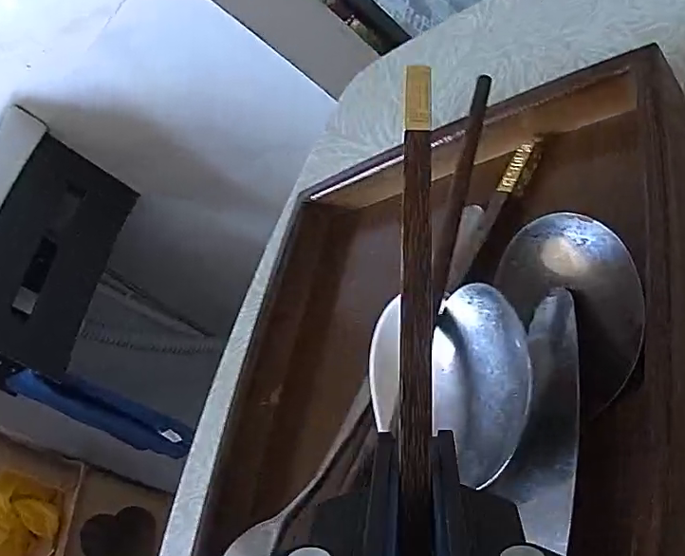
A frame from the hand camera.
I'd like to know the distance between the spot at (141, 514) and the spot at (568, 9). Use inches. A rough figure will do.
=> 45
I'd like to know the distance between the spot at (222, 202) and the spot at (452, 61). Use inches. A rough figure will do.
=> 25
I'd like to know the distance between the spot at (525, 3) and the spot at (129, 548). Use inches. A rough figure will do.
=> 45
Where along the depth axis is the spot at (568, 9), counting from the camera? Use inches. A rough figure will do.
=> 10
